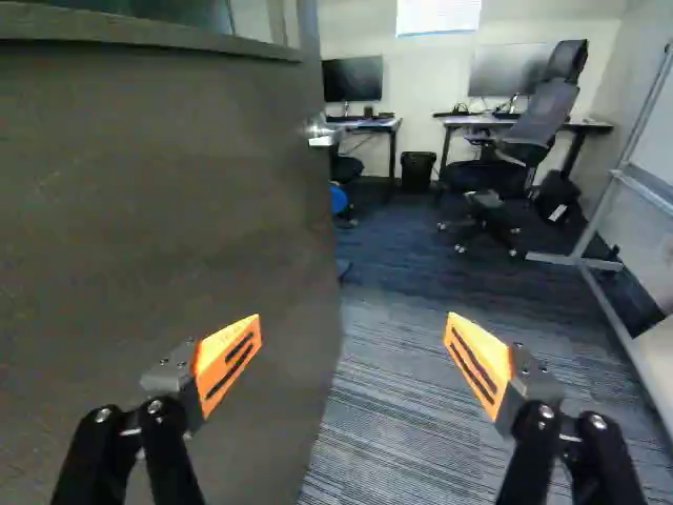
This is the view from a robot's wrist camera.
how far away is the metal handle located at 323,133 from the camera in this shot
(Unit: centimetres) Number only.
65.2
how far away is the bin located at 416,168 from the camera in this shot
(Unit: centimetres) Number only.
272.2
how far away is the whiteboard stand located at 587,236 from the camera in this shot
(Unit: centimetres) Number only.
149.4
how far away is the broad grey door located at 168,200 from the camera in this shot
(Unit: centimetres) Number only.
27.3
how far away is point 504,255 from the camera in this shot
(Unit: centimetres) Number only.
183.0
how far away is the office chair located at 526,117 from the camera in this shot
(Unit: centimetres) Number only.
164.6
